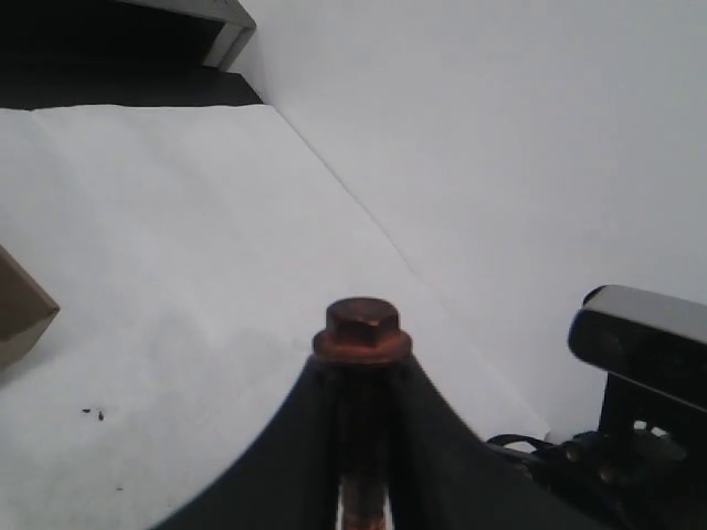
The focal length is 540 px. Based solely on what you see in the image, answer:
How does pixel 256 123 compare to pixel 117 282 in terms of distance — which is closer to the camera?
pixel 117 282

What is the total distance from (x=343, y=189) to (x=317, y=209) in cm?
8.9

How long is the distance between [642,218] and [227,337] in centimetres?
44.7

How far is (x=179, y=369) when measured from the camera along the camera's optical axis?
40.6 centimetres

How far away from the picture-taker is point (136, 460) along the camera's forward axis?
0.342m

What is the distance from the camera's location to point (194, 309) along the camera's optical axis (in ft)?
1.481

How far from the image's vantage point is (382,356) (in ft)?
0.337

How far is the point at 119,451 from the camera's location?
33.9 cm

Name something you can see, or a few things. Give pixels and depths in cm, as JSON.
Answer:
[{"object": "box", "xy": [17, 315], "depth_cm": 32.3}]

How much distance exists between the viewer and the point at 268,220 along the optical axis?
60.2cm

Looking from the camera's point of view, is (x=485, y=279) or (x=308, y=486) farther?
(x=485, y=279)

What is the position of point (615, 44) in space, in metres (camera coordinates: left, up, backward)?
(-0.267, 0.201, -0.563)

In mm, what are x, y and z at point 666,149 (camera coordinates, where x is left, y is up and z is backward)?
(-318, 94, -561)

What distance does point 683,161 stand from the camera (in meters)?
0.557

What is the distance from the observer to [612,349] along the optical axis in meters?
0.214

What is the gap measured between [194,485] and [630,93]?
538 mm

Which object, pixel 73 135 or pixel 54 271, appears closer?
pixel 54 271

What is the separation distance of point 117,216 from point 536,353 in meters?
0.506
